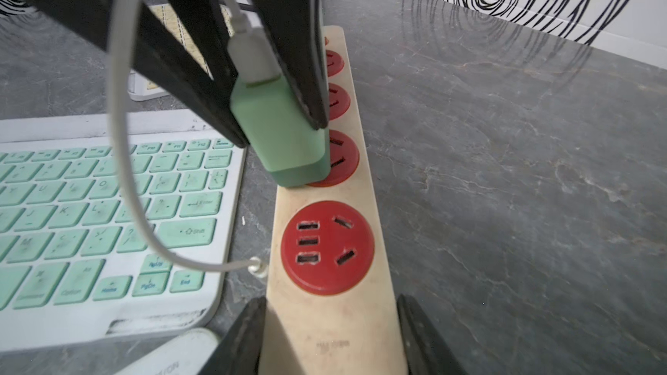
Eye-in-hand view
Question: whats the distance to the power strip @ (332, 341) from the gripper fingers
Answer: 0.015m.

